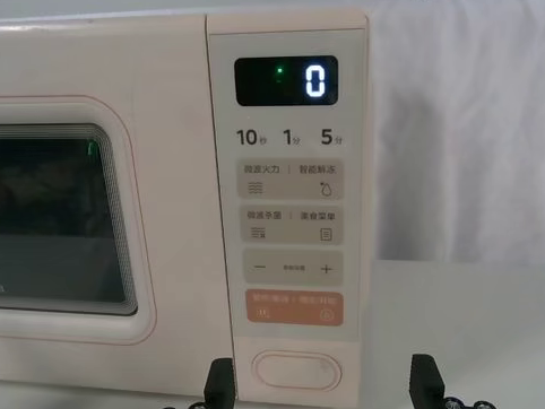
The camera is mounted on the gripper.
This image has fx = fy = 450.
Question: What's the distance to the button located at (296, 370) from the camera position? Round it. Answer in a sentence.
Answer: The range from the camera to the button located at (296, 370) is 0.28 metres.

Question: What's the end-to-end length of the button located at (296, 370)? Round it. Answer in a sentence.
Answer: Judging from the image, the button located at (296, 370) is about 0.06 metres long.

